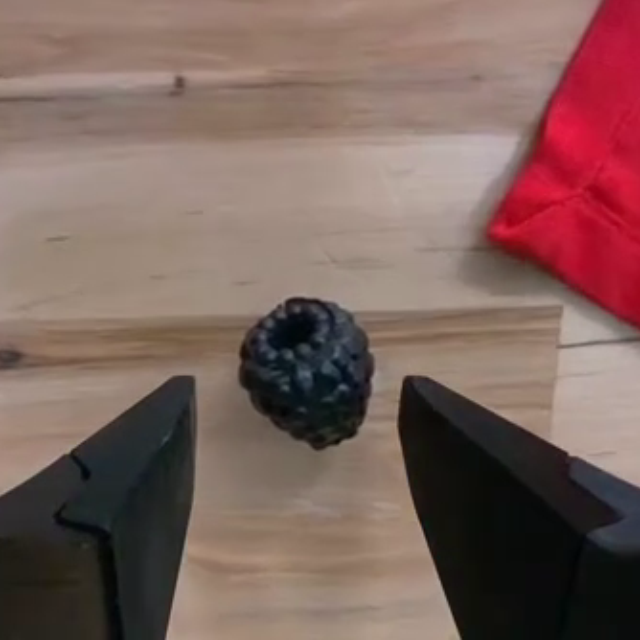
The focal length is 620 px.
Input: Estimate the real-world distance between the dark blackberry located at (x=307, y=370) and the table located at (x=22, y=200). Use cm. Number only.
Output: 6.0
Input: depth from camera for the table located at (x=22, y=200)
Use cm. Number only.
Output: 11.3
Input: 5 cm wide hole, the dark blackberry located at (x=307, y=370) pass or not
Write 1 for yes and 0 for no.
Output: 1
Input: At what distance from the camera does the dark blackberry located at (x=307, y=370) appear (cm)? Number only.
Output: 10.3
